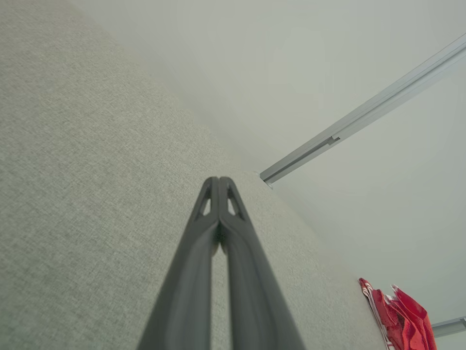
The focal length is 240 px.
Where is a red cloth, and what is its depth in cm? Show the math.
Location: (401, 314)
Edge pixels: (380, 322), (419, 304)
Apparent span = sqrt((419 - 380)**2 + (322 - 304)**2) = 43 px
Actual span ~ 9.1 cm
Distance from the camera = focal length * actual span / apparent span = 240 * 9.1 / 43 = 50.8 cm
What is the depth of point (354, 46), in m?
0.583
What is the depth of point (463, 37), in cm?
53.4
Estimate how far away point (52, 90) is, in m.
0.229
